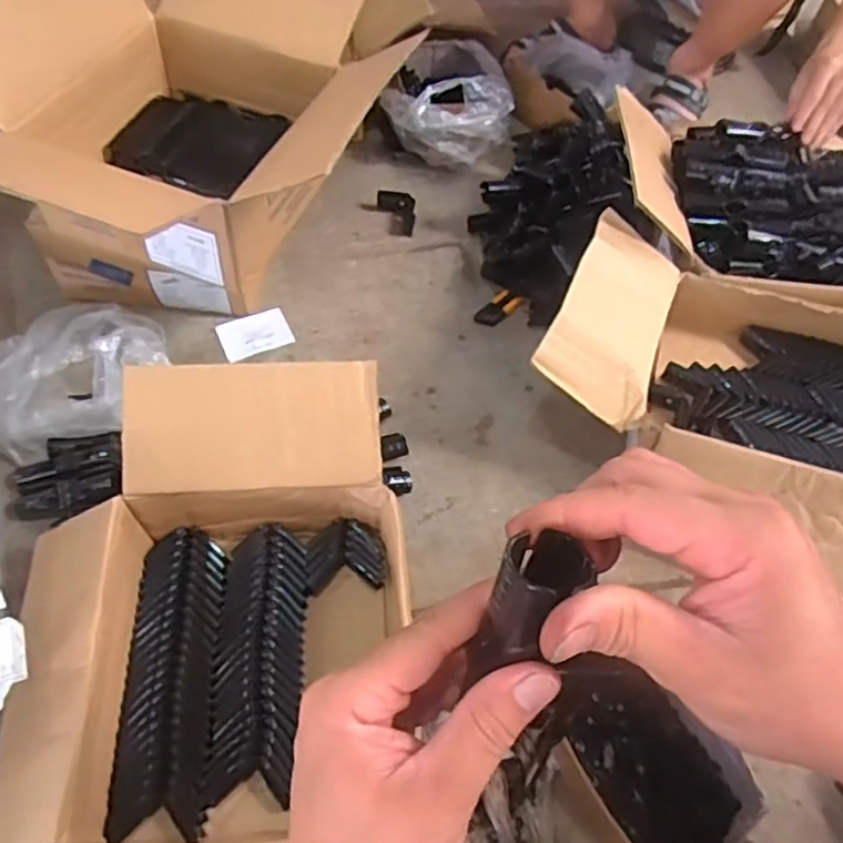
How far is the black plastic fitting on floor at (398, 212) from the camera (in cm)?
110.8
